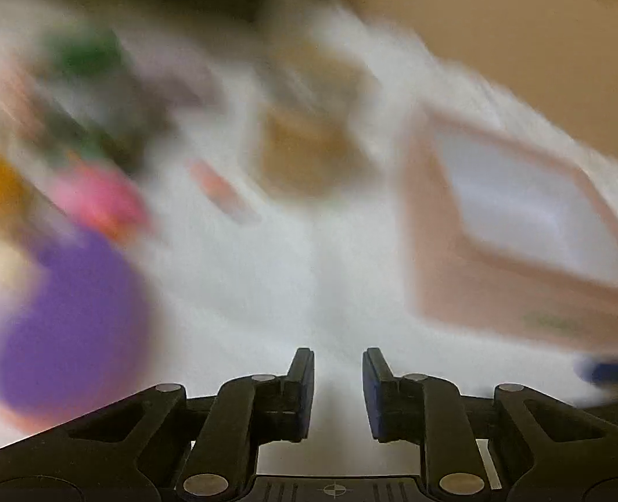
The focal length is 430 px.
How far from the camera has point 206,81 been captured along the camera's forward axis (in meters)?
0.356

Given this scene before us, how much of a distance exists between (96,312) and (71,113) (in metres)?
0.161

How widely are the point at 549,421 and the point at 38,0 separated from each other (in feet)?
1.926

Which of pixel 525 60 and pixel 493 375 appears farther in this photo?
pixel 525 60

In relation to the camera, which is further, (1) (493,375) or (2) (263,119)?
(2) (263,119)

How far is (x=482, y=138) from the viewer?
14.80 inches

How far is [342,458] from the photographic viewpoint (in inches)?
7.03

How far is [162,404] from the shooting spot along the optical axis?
0.278 ft

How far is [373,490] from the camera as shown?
5.9cm

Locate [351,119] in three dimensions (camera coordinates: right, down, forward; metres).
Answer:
(0.027, -0.086, 0.274)

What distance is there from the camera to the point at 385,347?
9.31 inches

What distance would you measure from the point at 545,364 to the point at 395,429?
0.706 feet

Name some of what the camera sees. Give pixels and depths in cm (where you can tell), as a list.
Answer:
- box (523, 243)
- sponge (64, 329): 15.6 cm

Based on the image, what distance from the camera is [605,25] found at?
0.346 m

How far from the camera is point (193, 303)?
222 millimetres

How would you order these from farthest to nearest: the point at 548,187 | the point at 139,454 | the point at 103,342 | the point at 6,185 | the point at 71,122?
the point at 548,187 > the point at 71,122 > the point at 6,185 > the point at 103,342 > the point at 139,454

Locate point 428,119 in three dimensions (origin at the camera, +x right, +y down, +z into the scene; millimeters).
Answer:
(96, -106, 331)
